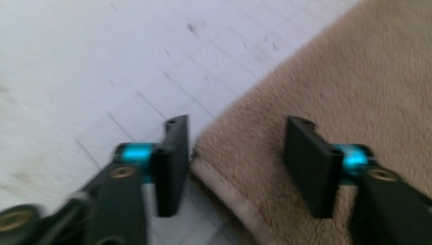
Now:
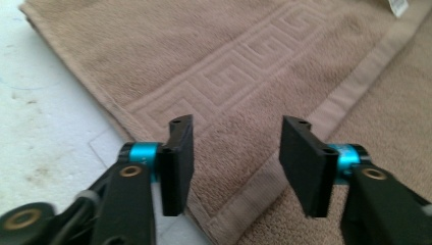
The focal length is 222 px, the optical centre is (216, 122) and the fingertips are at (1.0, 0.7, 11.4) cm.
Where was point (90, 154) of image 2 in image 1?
[79, 153]
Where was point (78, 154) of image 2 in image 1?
[65, 153]
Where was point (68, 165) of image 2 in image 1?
[53, 167]
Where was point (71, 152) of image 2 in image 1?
[56, 151]
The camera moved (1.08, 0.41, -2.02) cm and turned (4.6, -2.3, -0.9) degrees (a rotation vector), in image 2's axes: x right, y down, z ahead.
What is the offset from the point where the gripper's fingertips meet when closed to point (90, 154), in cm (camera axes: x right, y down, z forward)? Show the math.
In image 1: (79, 153)
Lens distortion: small
Without the rotation = (79, 153) rotated by (-4.6, 2.3, 0.9) degrees = (89, 168)
Shift in y = 168 - 154 = 14 px
Pixels from centre = 168 - 122 = 46 px
Depth = (focal length * move down - pixels from centre * move ahead) / shift = (222 * 0.41 - 46 * (-2.02)) / 14 = (91.02 - (-92.92)) / 14 = 183.94 / 14 = 13.1 cm
Right of the camera = (x - centre x) * depth / focal length = (90 - 216) * 13.1 / 222 = -7.4 cm
Down from the camera = (y - centre y) * depth / focal length = (154 - 122) * 13.1 / 222 = 1.9 cm
Offset = (right, down, depth) - fingertips = (-7.4, 1.9, 13.1) - (1.0, 0.7, 11.4) = (-8.4, 1.2, 1.7) cm
Would the fingertips close on that exact spot? no
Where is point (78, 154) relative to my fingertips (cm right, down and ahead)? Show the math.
In image 1: (65, 153)
Lens distortion: small
Without the rotation = (65, 153) rotated by (-4.6, 2.3, 0.9) degrees = (75, 168)
Shift in y = 168 - 154 = 14 px
Pixels from centre = 168 - 122 = 46 px
Depth = (focal length * move down - pixels from centre * move ahead) / shift = (222 * 0.41 - 46 * (-2.02)) / 14 = (91.02 - (-92.92)) / 14 = 183.94 / 14 = 13.1 cm
Right of the camera = (x - centre x) * depth / focal length = (78 - 216) * 13.1 / 222 = -8.1 cm
Down from the camera = (y - centre y) * depth / focal length = (154 - 122) * 13.1 / 222 = 1.9 cm
Offset = (right, down, depth) - fingertips = (-8.1, 1.9, 13.1) - (1.0, 0.7, 11.4) = (-9.1, 1.2, 1.7) cm
Would the fingertips close on that exact spot? no
